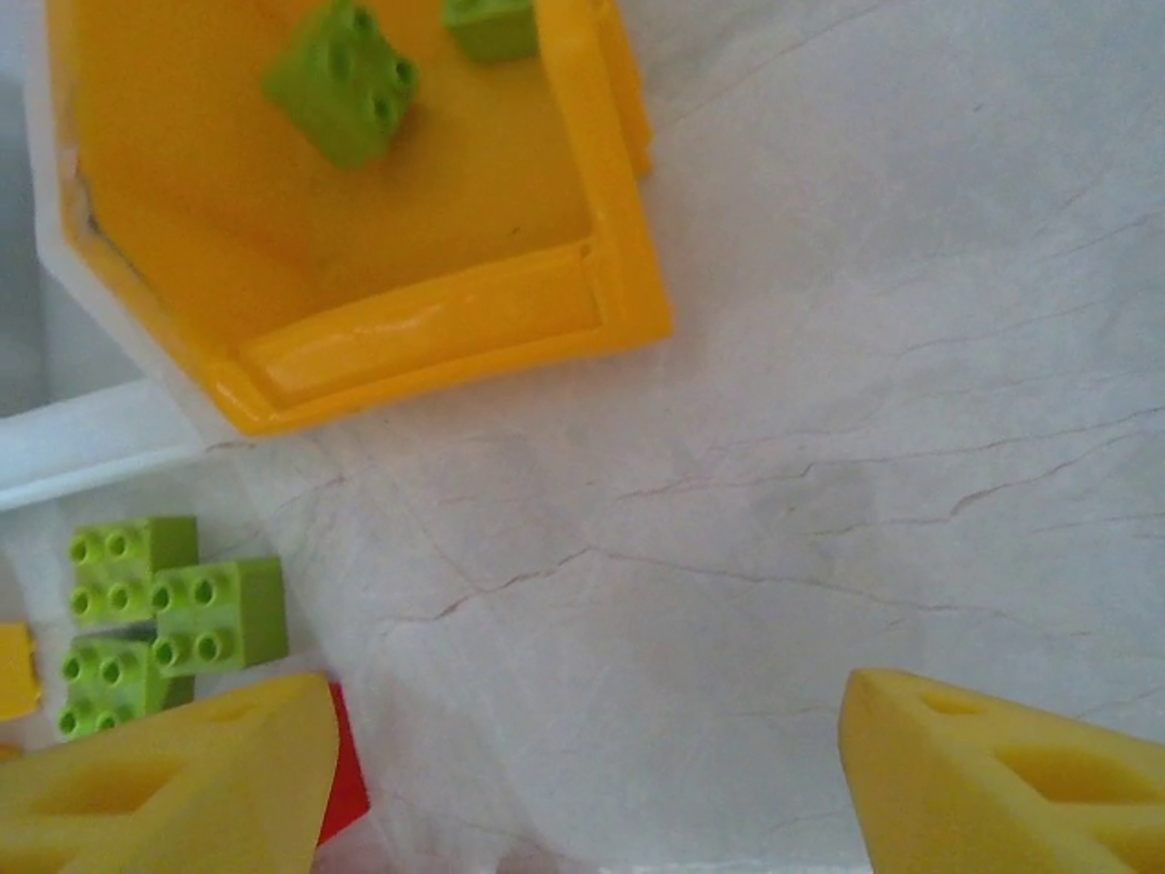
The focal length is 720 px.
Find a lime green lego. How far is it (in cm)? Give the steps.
Pixel: (341, 82)
Edges: (301, 129), (389, 44)
Size in pixels = √((389 - 301)² + (129 - 44)²) = 122 px
Real size ≈ 3.5 cm
Depth = focal length · real size / size in pixels = 720 · 3.5 / 122 = 20.7 cm
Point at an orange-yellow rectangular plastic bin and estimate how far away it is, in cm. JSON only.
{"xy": [314, 290], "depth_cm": 22.0}
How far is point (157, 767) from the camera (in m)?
0.070
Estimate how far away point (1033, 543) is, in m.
0.164
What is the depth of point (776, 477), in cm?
18.2
